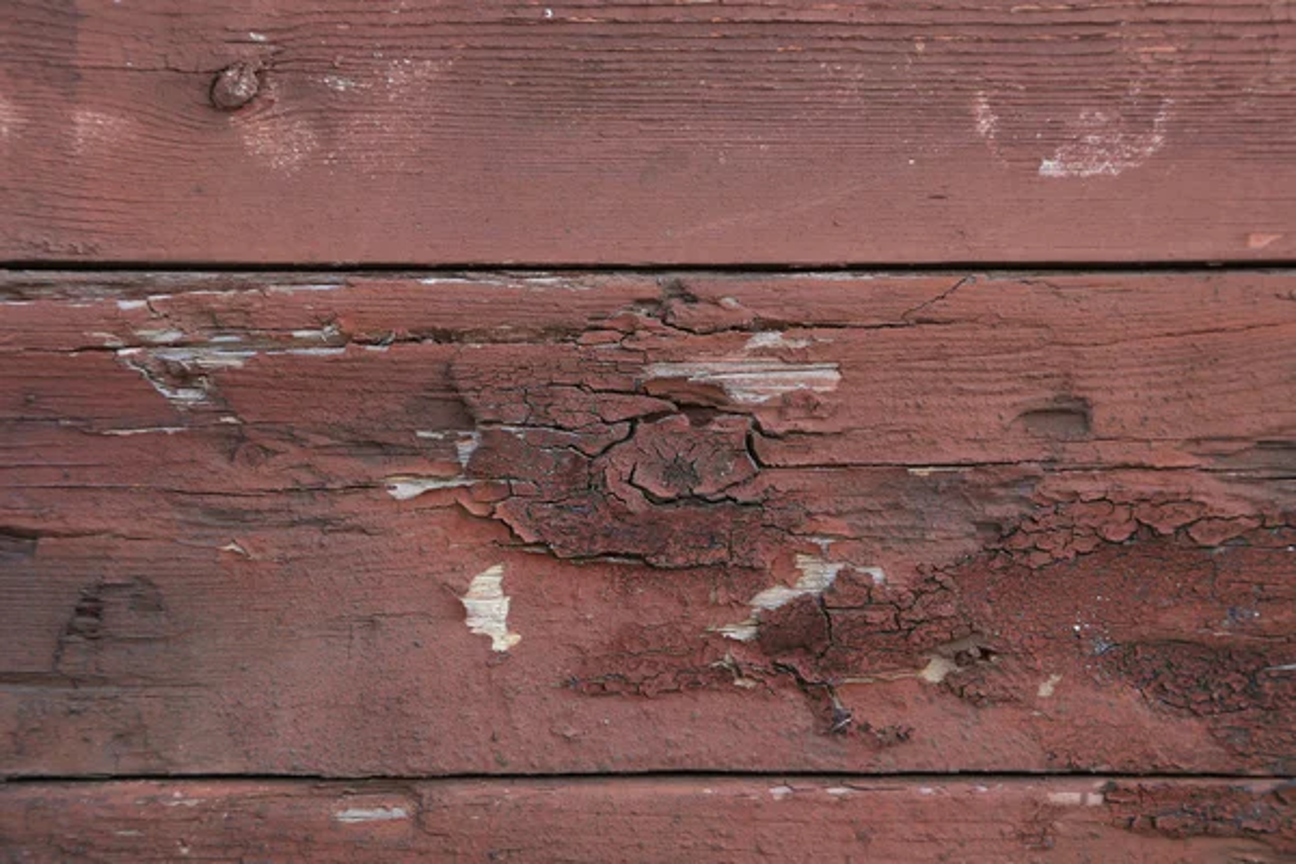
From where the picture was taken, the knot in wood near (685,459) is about 376 mm away.
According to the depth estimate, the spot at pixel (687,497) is 377 mm from the camera.
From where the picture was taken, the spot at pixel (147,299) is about 370 mm away.
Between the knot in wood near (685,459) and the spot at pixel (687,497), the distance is 11 mm.
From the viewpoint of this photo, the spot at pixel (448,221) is 372 mm away.
